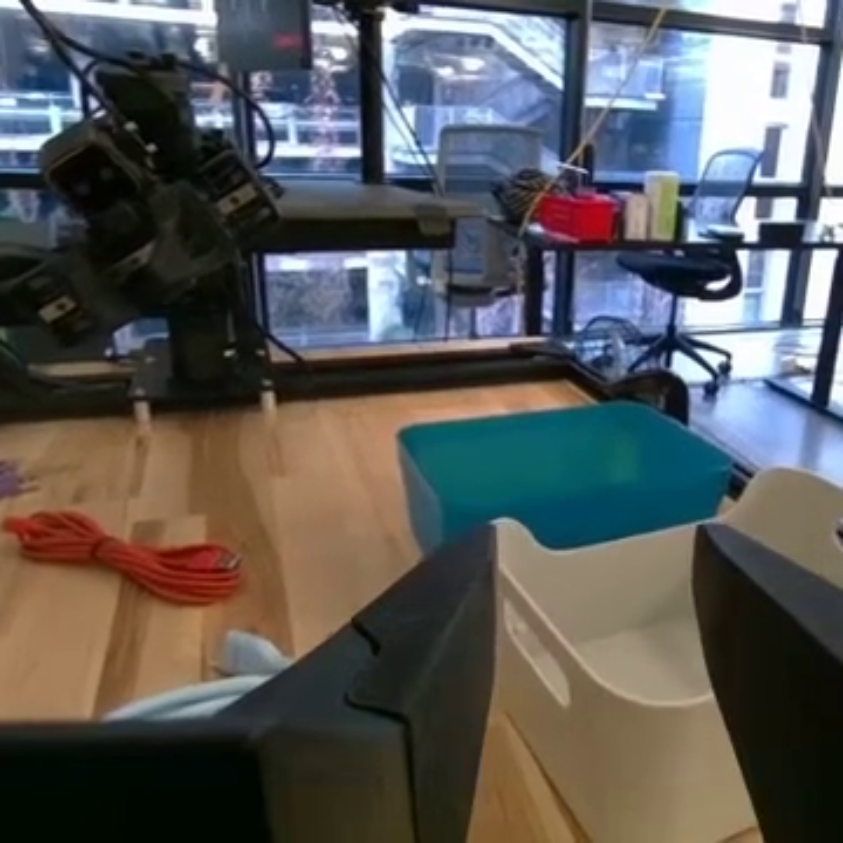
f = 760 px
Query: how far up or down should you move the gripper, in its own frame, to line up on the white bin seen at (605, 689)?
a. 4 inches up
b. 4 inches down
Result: b
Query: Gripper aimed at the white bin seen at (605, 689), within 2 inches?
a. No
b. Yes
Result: a
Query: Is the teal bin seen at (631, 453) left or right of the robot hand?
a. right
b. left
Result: a
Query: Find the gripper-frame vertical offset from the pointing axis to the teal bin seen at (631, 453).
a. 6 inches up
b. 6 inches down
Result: b
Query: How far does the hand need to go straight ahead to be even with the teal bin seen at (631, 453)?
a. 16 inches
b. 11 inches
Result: a
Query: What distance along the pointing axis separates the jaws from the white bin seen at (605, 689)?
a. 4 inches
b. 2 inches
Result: a
